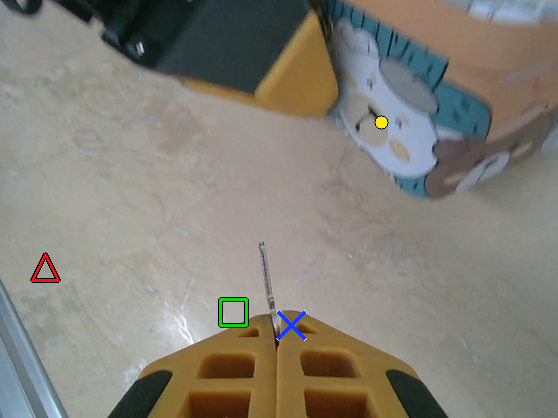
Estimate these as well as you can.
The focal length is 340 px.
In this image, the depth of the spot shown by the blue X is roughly 8.4cm.
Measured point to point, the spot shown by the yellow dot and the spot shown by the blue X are 9.7cm apart.
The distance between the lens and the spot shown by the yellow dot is 14.4cm.
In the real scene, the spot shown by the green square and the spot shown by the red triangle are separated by 17.5cm, point to point.
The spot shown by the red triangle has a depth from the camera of 28.4cm.
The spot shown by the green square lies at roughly 22.5cm from the camera.
